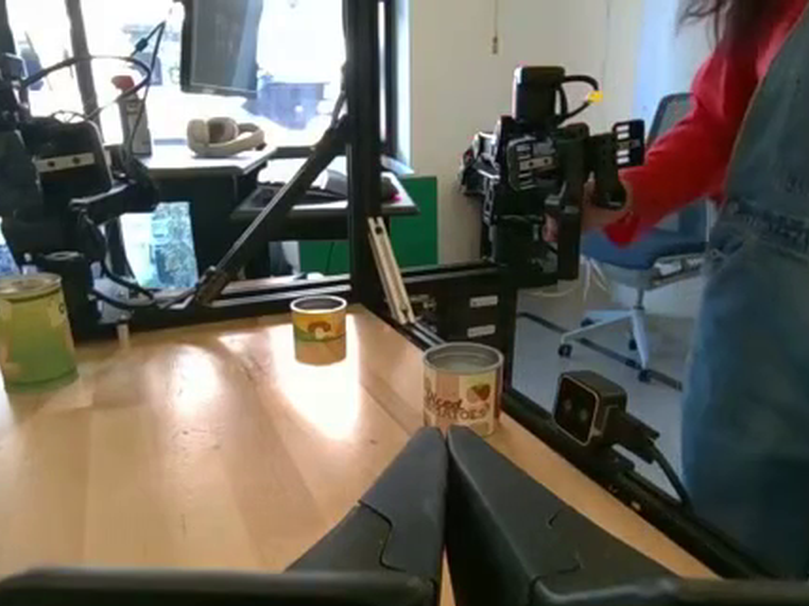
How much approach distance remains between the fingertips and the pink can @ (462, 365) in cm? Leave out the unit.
35.3

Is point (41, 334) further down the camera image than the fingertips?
no

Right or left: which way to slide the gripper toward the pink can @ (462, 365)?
right

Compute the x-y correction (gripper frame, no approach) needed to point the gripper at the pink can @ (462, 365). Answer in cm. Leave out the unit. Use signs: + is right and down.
[5.2, 12.5]

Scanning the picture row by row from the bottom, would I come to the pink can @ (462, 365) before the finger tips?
no

